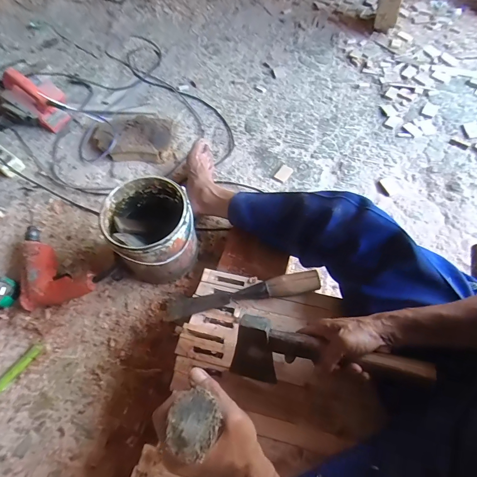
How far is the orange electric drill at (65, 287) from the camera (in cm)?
74.4
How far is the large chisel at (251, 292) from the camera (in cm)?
59.5
